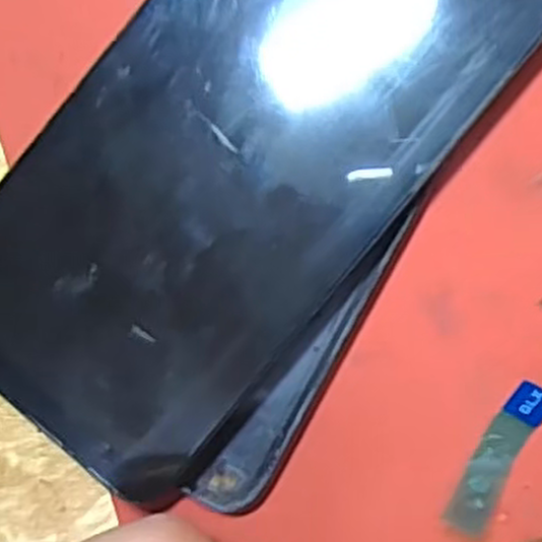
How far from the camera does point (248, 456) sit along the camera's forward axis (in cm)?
19.1

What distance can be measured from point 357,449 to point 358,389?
0.046ft

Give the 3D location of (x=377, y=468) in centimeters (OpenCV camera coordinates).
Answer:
(2.5, 4.6, 18.8)

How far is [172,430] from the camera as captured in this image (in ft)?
0.598

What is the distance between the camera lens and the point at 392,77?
16.9 centimetres

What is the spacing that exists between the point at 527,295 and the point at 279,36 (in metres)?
0.081

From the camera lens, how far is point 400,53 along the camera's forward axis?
16.9 centimetres

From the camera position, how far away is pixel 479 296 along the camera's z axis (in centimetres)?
18.3

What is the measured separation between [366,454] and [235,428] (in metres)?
0.032

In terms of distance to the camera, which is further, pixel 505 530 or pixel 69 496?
pixel 69 496

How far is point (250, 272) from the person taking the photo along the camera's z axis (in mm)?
178

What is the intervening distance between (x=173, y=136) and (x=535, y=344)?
9.5 cm

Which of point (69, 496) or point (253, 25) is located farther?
point (69, 496)

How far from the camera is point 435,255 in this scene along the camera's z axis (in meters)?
0.184

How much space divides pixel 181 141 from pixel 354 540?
0.101 metres

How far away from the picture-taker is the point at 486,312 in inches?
7.19

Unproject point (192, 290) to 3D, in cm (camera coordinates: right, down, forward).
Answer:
(-1.7, 0.4, 18.0)

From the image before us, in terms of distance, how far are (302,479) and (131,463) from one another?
0.040m

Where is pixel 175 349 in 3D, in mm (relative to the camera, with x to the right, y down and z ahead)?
(-21, 17, 180)

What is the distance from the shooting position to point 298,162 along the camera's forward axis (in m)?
0.175

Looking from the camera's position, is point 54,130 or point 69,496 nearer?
point 54,130
